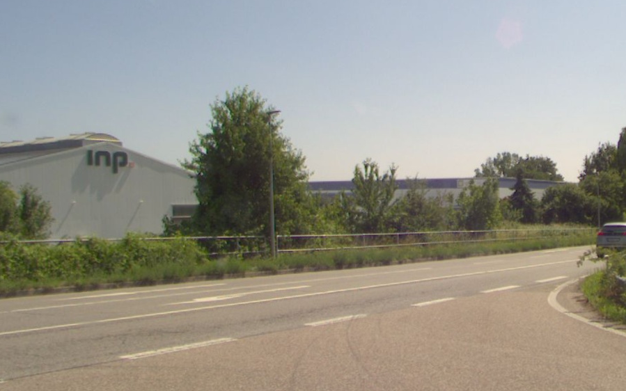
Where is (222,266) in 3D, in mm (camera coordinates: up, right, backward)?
(-2231, -2830, -22857)

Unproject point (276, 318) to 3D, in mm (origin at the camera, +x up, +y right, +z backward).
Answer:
(-1960, -581, -11552)

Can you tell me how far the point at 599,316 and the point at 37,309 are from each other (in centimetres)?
1049

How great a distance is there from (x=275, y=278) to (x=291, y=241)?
9.49 meters

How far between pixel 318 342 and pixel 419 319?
8.29ft

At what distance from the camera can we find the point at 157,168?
208 ft

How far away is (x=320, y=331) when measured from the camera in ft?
32.3

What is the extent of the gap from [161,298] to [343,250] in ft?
57.5

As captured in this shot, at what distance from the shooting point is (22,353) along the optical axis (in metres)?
8.81

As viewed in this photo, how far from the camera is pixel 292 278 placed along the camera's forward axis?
71.0ft

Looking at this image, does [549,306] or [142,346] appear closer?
[142,346]

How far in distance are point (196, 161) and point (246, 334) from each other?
20.2 metres

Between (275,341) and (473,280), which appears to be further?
(473,280)

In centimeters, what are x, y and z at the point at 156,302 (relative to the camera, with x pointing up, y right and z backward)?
(-212, -310, -1459)

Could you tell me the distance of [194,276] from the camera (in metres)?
22.0

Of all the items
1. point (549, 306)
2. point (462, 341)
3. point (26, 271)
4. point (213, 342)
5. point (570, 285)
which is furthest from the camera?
point (26, 271)

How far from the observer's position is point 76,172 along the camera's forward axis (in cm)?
5827

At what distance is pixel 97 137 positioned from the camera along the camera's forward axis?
60310 mm

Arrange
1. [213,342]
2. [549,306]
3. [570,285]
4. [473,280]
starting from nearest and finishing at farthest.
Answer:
[213,342] → [549,306] → [570,285] → [473,280]

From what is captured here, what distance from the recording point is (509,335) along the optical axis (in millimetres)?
8924

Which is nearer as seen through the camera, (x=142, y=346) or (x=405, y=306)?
(x=142, y=346)

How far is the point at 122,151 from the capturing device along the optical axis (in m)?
61.2

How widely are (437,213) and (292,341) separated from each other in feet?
108
